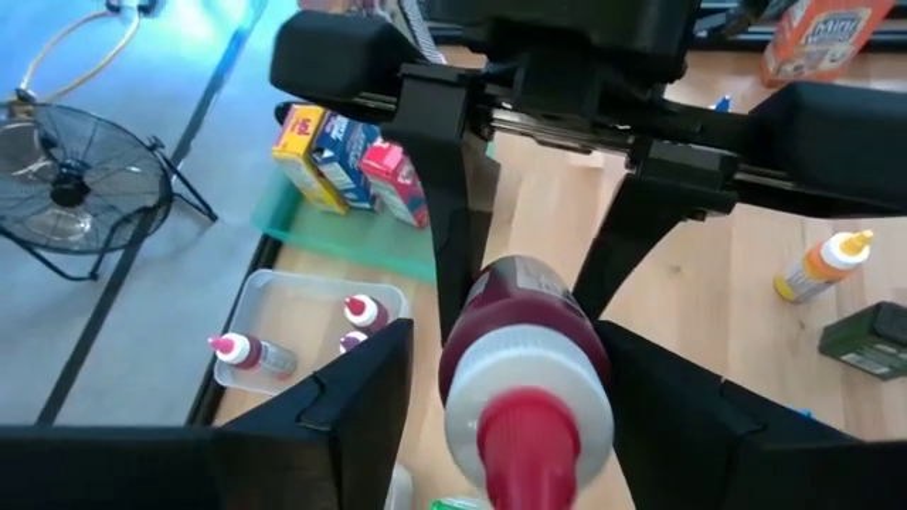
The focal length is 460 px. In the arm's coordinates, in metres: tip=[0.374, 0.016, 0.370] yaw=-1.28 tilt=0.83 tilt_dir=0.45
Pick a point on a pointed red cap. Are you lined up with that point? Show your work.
Pointed red cap: pixel (527, 424)
Going straight down, the gripper lands at: (500, 339)
Error right in the picture: about 0.006 m
Error up in the picture: about -0.024 m
Picture right, in the arm's axes = (cos(yaw), sin(yaw)) = (cos(-1.28), sin(-1.28)) = (0.287, -0.958)
Picture up, in the arm's axes = (-sin(yaw), cos(yaw)) = (0.958, 0.287)
Move = error right * picture right + error up * picture up = 0.006 * (0.287, -0.958) + (-0.024) * (0.958, 0.287) = (-0.021, -0.013) m
New position = tip + move = (0.374, 0.016) + (-0.021, -0.013) = (0.353, 0.003) m
Distance to move = sqrt((-0.021)^2 + (-0.013)^2) = 0.025 m
Lined up (within 0.02 m)? 0.025 >= 0.02, so no
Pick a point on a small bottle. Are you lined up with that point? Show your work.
Small bottle: pixel (836, 255)
Going straight down, the gripper lands at: (500, 339)
Error right in the picture: about 0.256 m
Error up in the picture: about 0.137 m
Picture right, in the arm's axes = (cos(yaw), sin(yaw)) = (cos(-1.28), sin(-1.28)) = (0.287, -0.958)
Picture up, in the arm's axes = (-sin(yaw), cos(yaw)) = (0.958, 0.287)
Move = error right * picture right + error up * picture up = 0.256 * (0.287, -0.958) + 0.137 * (0.958, 0.287) = (0.205, -0.206) m
New position = tip + move = (0.374, 0.016) + (0.205, -0.206) = (0.579, -0.190) m
Distance to move = sqrt(0.205^2 + (-0.206)^2) = 0.291 m
Lined up (within 0.02 m)? 0.291 >= 0.02, so no
